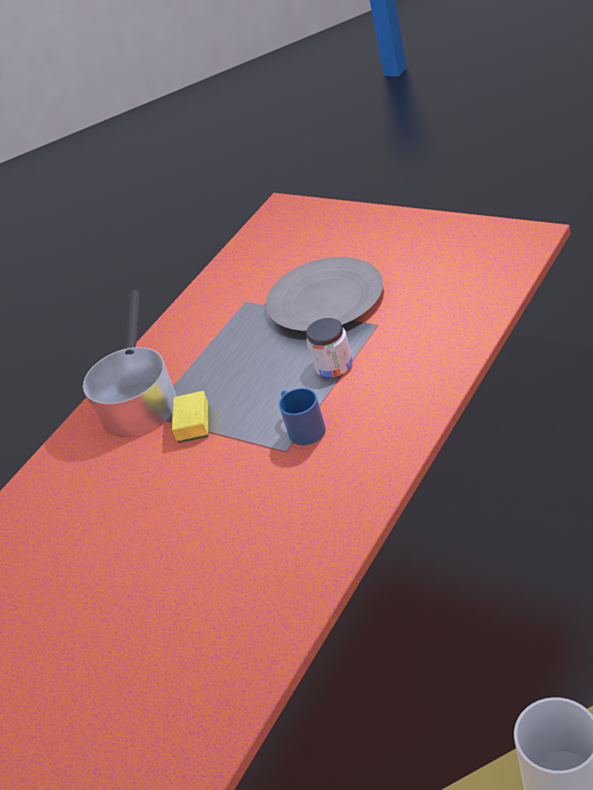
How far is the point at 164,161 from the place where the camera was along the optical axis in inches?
183.00

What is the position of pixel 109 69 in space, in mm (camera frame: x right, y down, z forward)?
(-866, -1509, 4980)

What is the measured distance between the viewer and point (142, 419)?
2.132 m

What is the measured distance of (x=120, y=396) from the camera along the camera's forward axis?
7.404 feet

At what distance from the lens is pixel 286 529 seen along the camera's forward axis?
74.05 inches

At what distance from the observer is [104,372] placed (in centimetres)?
222.7

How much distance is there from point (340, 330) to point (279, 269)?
0.436 m

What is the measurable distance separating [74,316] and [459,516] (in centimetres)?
176.4

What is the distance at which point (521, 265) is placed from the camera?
2286 mm

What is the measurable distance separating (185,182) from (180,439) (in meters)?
2.564

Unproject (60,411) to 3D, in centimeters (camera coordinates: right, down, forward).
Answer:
(-76.9, 5.4, 350.9)

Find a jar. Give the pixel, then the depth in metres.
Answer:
(329,347), 2.097 metres

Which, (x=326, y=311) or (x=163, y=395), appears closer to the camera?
(x=163, y=395)

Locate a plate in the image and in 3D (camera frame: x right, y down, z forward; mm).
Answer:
(324, 292), at (62, -227, 2367)

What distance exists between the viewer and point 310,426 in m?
1.996

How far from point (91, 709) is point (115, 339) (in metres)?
2.185

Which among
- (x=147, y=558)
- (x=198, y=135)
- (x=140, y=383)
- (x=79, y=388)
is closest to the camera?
(x=147, y=558)

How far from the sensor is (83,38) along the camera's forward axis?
4.859 meters

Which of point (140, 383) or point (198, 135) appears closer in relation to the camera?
point (140, 383)
